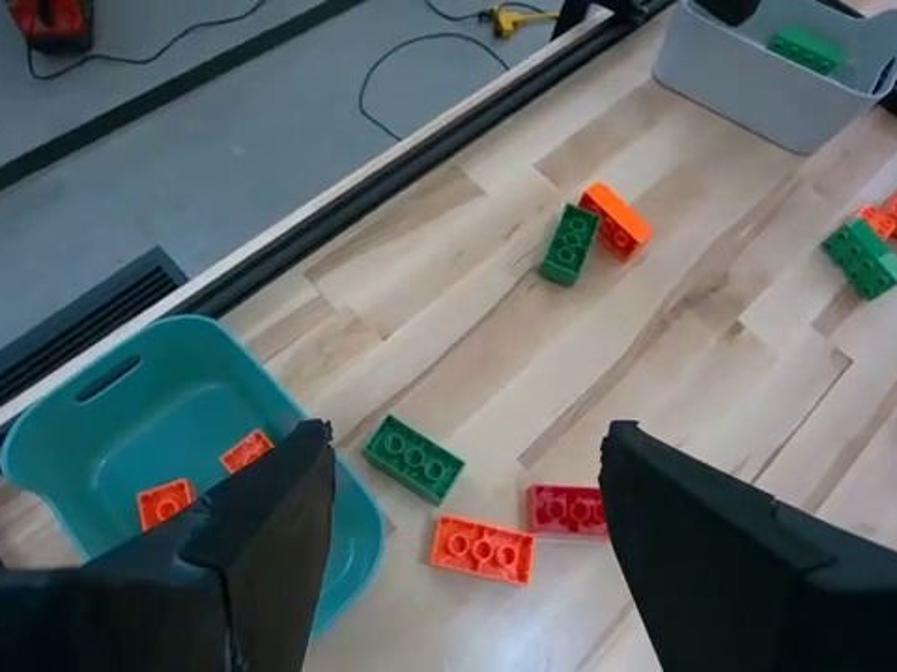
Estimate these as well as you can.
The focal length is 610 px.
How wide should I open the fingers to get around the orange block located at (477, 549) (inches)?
I'd estimate 1.3 in.
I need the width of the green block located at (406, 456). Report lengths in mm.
The green block located at (406, 456): about 35 mm.
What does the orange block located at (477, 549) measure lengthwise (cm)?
About 6.5 cm.
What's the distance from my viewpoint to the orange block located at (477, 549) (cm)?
Depth: 39.6 cm.
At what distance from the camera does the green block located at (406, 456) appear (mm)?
Close to 409 mm.
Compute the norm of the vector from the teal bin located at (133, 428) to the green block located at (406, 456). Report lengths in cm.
Close to 18.9 cm.
